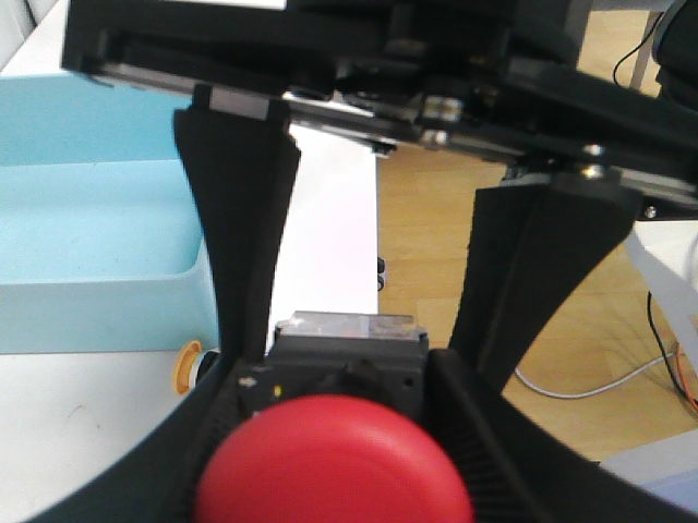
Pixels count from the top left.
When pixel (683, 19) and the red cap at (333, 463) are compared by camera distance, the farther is pixel (683, 19).
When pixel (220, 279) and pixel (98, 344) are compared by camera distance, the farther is pixel (98, 344).
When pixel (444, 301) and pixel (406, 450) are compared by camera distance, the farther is pixel (444, 301).
